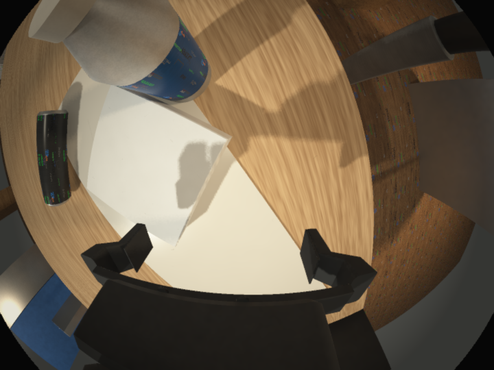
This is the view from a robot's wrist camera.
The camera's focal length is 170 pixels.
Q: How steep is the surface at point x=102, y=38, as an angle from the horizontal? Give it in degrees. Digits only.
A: 64
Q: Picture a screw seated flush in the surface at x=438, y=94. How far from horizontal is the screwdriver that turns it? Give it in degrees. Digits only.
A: 0
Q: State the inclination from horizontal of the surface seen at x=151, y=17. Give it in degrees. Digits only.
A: 64
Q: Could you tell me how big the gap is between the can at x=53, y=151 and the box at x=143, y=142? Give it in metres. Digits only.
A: 0.08
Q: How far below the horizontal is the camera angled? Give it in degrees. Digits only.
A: 71
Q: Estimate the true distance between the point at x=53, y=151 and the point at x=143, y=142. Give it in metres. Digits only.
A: 0.17
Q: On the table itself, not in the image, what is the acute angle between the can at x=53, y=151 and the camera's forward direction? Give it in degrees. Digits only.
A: 12
